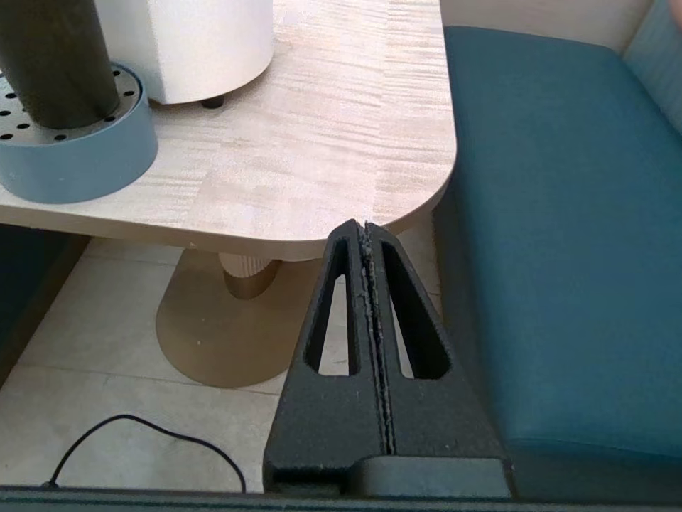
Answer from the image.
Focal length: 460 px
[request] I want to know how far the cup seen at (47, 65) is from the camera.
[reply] 27.4 cm
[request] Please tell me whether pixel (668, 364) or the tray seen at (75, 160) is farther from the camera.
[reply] pixel (668, 364)
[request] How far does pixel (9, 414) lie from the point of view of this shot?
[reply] 90.8 cm
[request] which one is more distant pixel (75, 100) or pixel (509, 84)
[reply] pixel (509, 84)
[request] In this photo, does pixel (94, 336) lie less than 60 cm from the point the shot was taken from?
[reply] no
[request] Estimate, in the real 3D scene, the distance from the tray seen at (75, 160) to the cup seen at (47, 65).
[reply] 6.1 cm
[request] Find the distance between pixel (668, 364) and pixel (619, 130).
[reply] 57.7 cm
